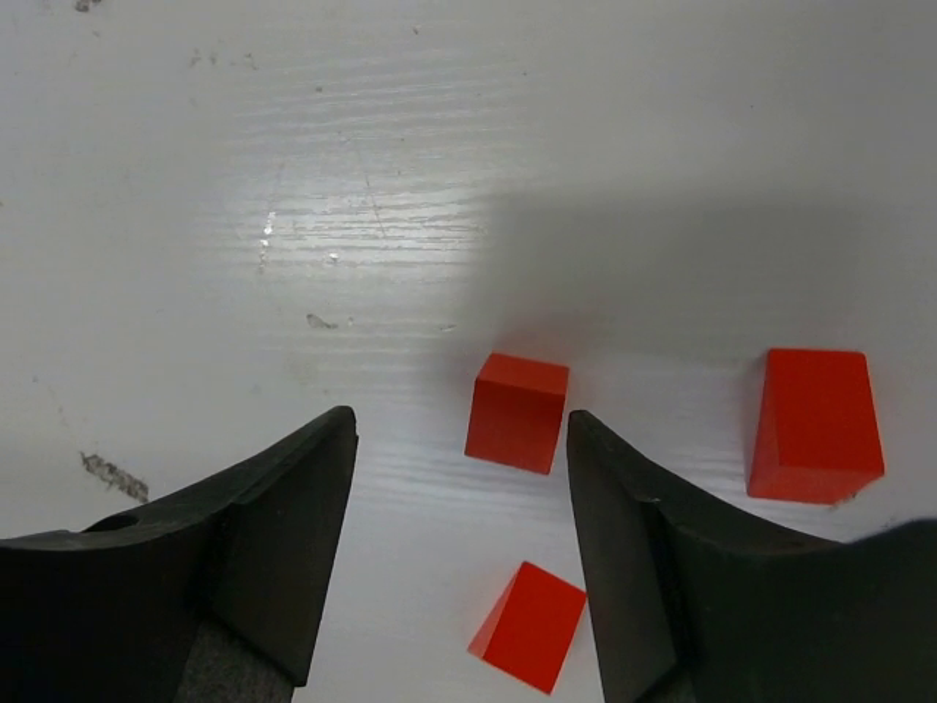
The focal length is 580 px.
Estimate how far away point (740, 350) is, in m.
0.16
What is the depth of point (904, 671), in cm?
3.5
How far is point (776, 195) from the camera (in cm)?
15.0
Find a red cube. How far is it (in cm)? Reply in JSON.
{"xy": [519, 402], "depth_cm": 15.5}
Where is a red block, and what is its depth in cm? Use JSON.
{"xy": [817, 447], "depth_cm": 14.7}
